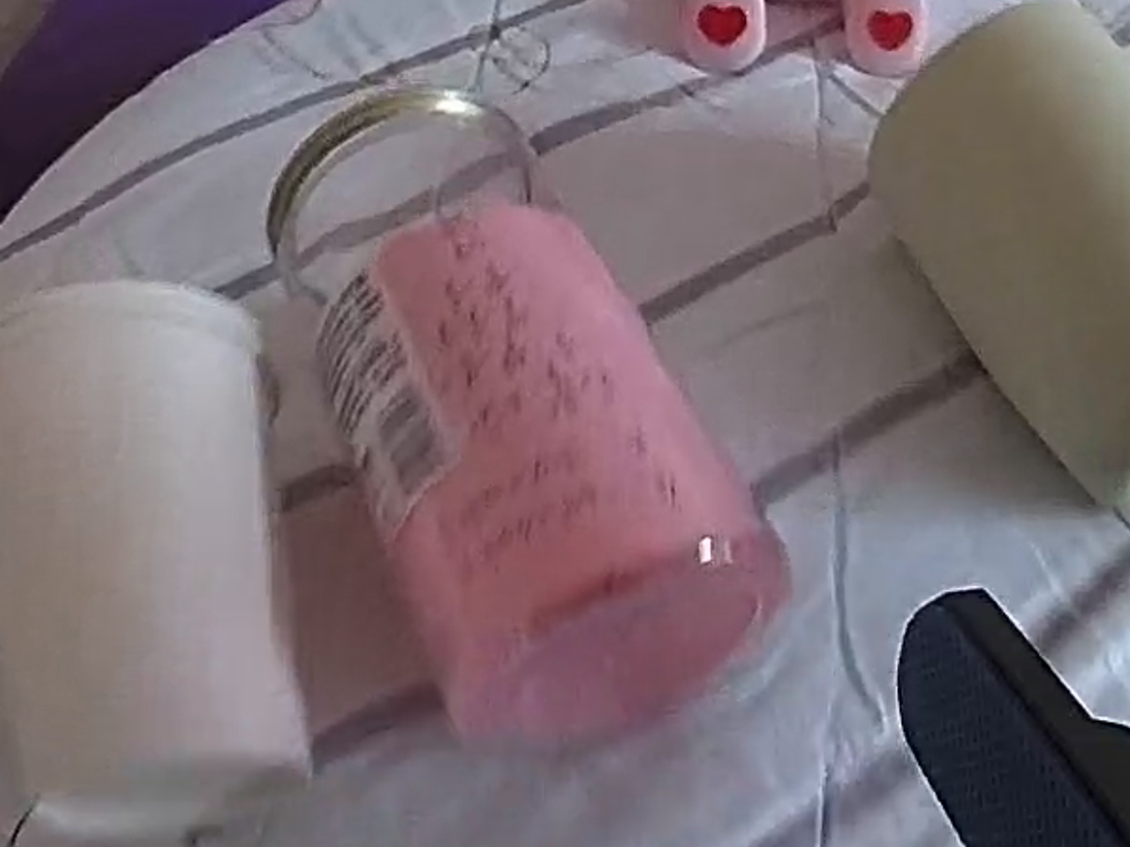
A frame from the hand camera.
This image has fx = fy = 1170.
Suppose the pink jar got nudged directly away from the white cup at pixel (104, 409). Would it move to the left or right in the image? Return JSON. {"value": "right"}
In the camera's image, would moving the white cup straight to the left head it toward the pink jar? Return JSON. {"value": "no"}
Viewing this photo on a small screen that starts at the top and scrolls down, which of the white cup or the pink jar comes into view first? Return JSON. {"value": "the white cup"}
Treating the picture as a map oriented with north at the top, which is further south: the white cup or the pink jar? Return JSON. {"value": "the pink jar"}
